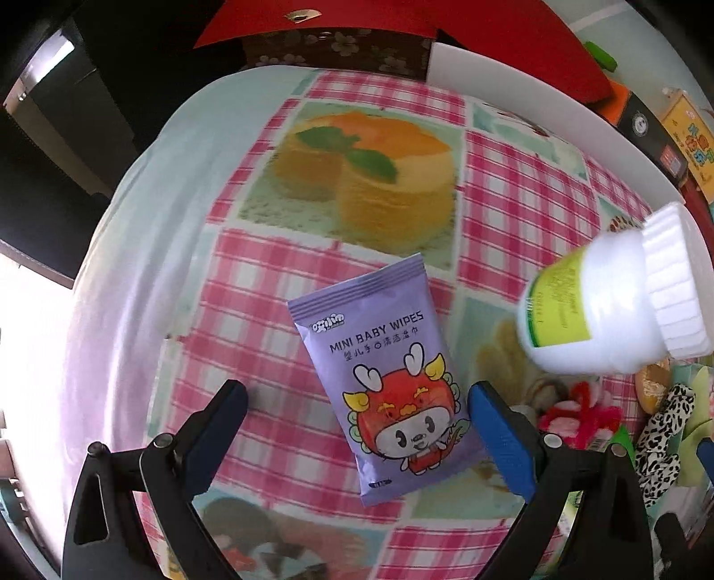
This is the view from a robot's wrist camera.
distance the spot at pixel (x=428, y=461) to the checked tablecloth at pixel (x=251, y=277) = 10 cm
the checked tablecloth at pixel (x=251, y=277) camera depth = 11 cm
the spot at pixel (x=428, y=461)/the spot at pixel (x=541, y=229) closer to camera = the spot at pixel (x=428, y=461)
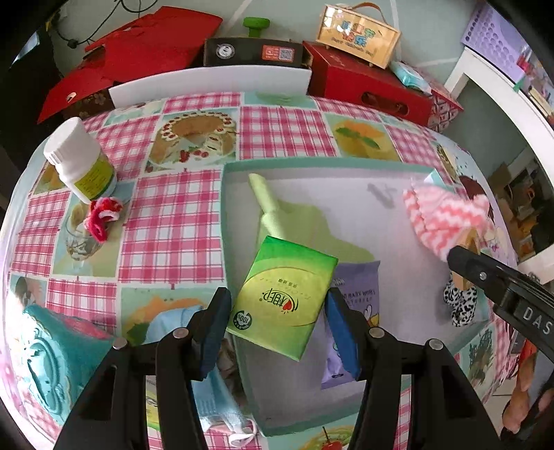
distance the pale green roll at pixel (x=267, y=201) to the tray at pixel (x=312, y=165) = 7 cm
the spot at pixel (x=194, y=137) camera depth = 23 cm
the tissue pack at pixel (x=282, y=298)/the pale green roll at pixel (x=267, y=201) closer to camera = the tissue pack
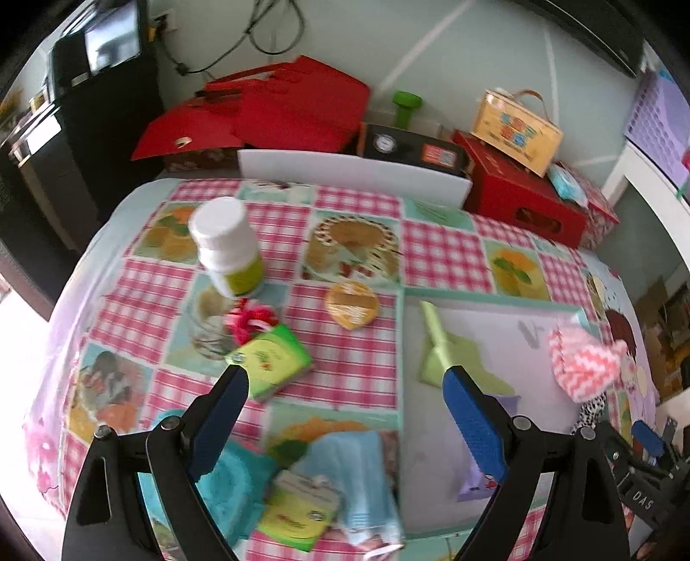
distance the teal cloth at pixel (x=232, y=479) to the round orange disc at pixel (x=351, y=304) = 19 cm
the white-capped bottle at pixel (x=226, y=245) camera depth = 20 cm
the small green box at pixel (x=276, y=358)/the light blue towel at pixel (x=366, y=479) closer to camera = the light blue towel
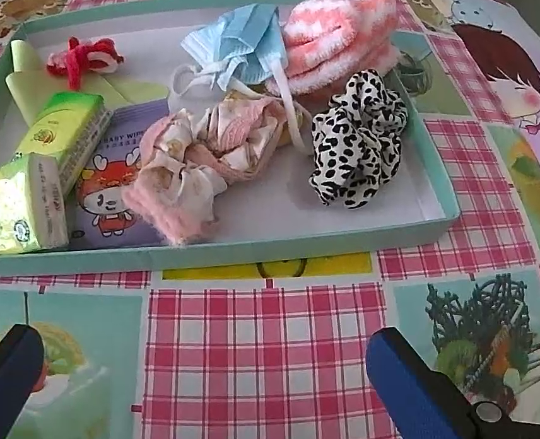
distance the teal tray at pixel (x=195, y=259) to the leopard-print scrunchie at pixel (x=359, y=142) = 10 cm
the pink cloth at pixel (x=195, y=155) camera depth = 19 cm
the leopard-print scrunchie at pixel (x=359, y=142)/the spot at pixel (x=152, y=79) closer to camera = the leopard-print scrunchie at pixel (x=359, y=142)
